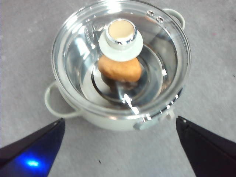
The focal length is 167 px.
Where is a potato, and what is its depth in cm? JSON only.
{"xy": [120, 69], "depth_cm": 31.2}
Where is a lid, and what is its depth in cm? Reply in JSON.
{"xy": [121, 61], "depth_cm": 26.7}
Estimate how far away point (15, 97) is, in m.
0.42
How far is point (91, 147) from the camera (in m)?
0.38
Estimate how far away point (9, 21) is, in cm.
50.2
